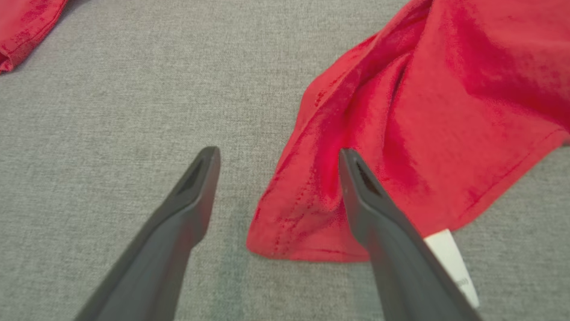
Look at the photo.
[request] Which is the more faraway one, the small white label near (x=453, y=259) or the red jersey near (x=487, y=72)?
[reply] the red jersey
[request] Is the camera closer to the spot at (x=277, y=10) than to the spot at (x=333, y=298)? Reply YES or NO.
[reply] NO
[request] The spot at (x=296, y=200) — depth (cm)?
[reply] 12.1 centimetres
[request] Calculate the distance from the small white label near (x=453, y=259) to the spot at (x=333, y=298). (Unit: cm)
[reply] 5.0 centimetres
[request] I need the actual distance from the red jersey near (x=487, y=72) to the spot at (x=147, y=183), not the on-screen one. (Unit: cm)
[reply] 17.9 centimetres
